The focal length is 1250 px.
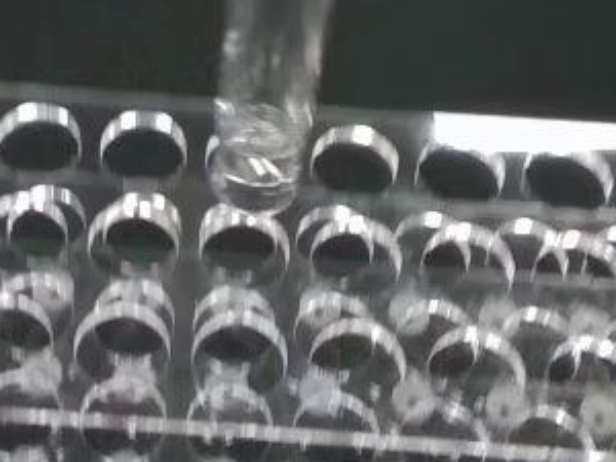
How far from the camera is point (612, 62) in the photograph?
40.5 cm

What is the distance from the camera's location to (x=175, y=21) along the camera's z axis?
0.395m

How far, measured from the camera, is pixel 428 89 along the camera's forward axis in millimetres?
391

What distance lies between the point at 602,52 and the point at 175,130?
170 mm

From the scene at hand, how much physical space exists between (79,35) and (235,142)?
0.125 m

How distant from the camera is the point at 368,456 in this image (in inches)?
11.93

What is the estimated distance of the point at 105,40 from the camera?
0.389 meters

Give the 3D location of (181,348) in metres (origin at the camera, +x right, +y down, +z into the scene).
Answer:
(-0.027, 0.025, 0.271)

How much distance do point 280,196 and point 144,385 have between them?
2.10 inches

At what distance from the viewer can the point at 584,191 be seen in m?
0.302

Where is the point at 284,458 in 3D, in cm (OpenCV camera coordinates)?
(-0.6, 5.3, 29.6)

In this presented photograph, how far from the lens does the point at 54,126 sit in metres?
0.314

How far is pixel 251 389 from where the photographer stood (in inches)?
10.63

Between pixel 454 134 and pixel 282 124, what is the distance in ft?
0.135

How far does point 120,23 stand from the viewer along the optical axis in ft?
1.289

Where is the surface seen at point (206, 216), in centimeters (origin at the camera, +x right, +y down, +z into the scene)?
(-2.3, -0.3, 28.8)
